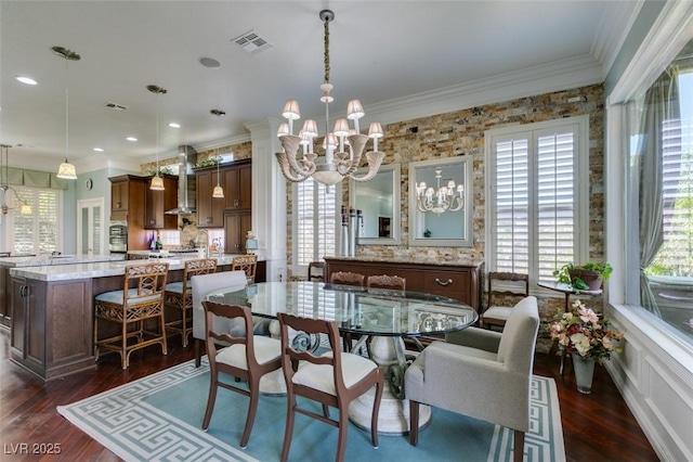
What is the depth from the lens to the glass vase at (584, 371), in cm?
275.0
